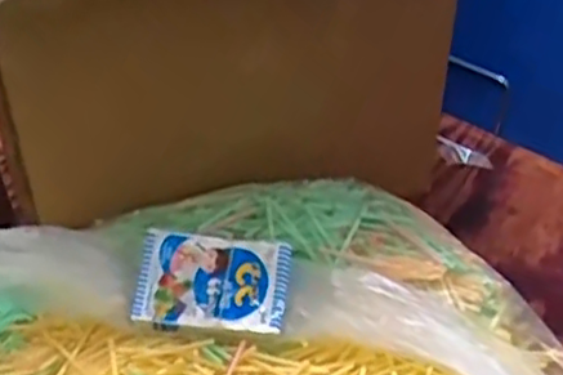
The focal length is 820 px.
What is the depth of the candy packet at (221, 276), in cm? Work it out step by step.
Edges: (137, 276), (287, 292)
Actual size: about 11.2 cm
Size in the image = sqrt((287 - 137)^2 + (292 - 276)^2) = 151 px
Distance = focal length * actual size / size in the image = 820 * 11.2 / 151 = 60.8 cm
